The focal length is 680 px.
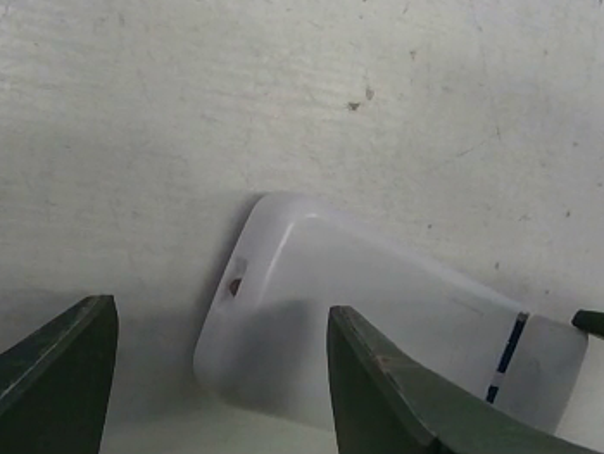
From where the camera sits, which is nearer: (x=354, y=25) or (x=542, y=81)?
(x=354, y=25)

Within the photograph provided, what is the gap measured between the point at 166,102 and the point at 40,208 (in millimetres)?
38

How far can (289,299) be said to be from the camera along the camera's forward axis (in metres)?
0.17

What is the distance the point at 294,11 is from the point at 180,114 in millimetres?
41

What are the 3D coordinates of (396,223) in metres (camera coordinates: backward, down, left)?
(-0.204, -0.001, -0.027)

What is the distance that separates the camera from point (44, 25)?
137 mm

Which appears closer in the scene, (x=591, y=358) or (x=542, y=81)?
(x=542, y=81)

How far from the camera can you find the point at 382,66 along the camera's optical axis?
19.2cm

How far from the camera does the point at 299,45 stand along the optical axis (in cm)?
17.4

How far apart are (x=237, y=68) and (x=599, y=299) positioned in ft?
0.60

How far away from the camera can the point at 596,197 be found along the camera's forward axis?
26.2 cm

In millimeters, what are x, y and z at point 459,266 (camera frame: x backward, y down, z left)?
(-224, 13, -51)

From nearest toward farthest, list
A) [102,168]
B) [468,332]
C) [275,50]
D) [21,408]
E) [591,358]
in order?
[21,408], [102,168], [275,50], [468,332], [591,358]

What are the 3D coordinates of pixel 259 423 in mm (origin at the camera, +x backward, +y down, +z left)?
(-187, 54, 12)

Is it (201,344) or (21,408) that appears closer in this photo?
(21,408)

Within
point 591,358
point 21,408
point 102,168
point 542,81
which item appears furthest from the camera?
point 591,358

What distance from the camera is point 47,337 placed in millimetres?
113

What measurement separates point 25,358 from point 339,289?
0.10 metres

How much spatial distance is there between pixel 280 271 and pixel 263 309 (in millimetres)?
10

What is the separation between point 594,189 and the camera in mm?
261

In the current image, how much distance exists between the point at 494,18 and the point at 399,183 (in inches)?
2.40

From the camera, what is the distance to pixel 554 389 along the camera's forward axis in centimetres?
23.2

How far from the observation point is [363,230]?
187 mm
